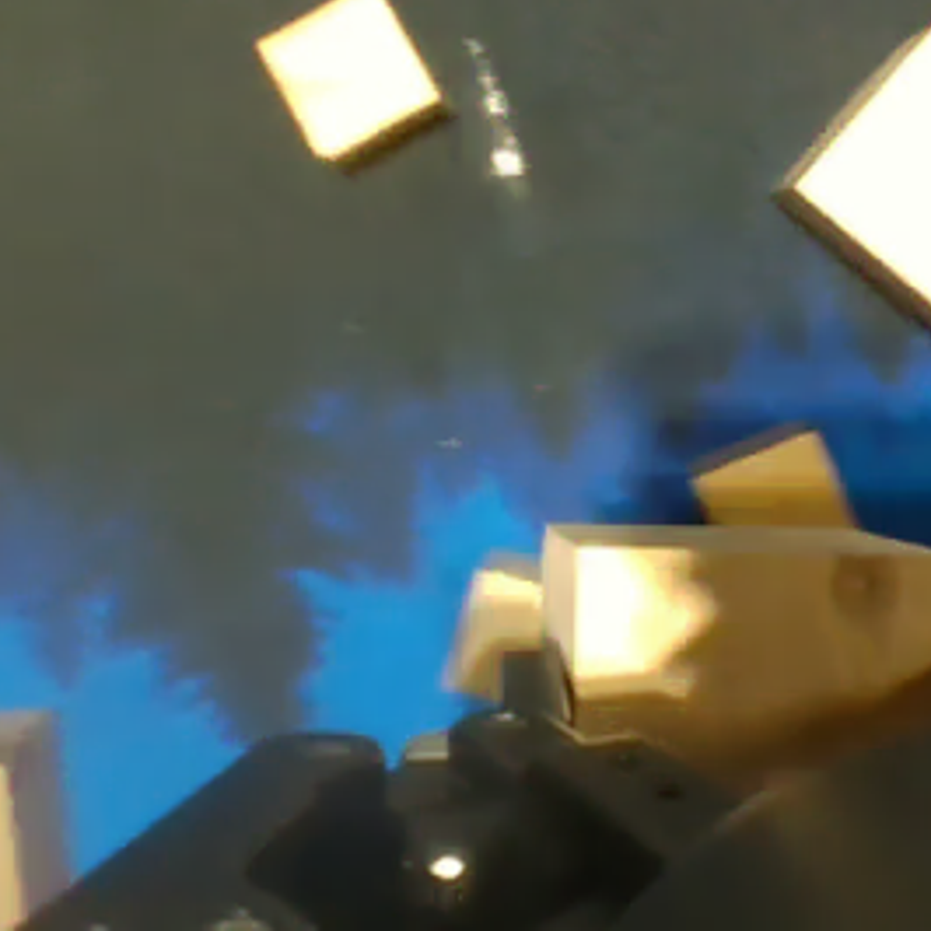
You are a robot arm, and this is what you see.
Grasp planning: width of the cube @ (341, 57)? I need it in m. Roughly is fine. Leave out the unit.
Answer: 0.03
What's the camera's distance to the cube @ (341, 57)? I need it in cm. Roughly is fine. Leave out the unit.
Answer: 36
